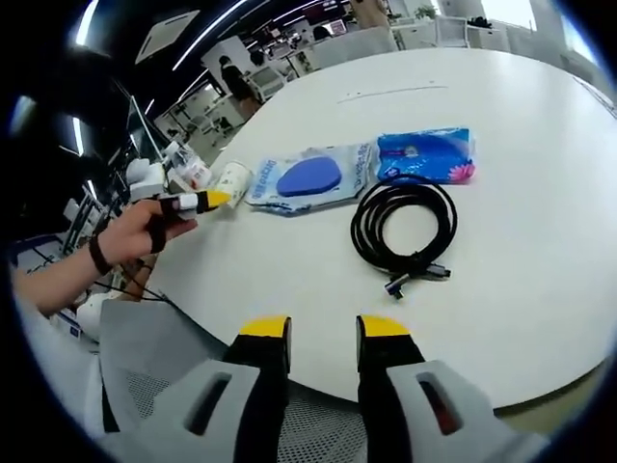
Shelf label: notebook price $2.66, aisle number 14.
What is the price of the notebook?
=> $2.66
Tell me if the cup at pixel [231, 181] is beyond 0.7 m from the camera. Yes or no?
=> No.
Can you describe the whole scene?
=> A gripper with yellow tips reaches over a white table that holds a coiled black cable and two blue packs. On the left, a hand holds another yellow-tipped device near a white cup. Desks, chairs and ceiling lights fill the background.
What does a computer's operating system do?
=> It manages the computer's hardware and lets other programs run.
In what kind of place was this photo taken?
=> It was taken indoors in what looks like an open-plan office.
